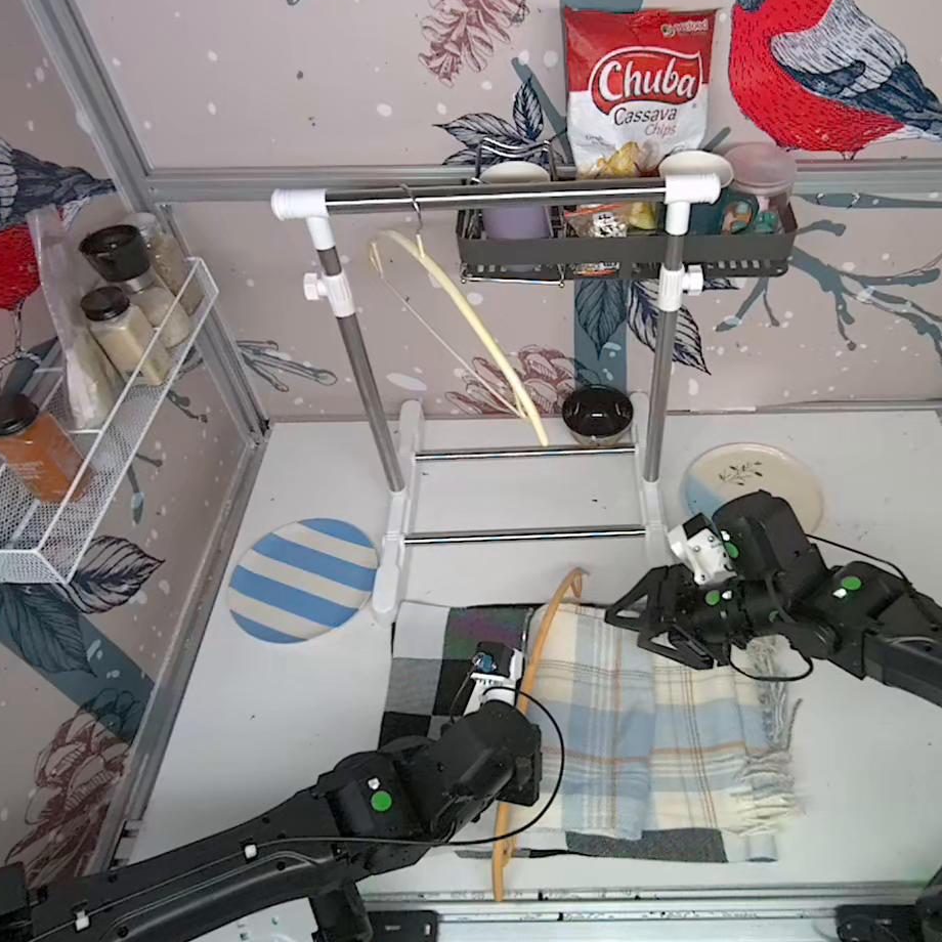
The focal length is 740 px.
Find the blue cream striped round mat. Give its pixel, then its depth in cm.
(297, 581), 103.6 cm
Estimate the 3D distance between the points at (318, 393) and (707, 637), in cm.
82.4
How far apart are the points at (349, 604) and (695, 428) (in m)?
0.601
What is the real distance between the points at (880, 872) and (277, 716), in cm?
71.0
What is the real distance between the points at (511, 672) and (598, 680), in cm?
18.3
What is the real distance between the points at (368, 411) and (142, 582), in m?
0.371
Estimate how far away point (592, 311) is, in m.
1.161
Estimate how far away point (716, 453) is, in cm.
116.2
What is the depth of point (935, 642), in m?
0.531
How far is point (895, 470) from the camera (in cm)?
116.6
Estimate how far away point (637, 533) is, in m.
0.994
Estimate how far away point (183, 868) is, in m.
0.483
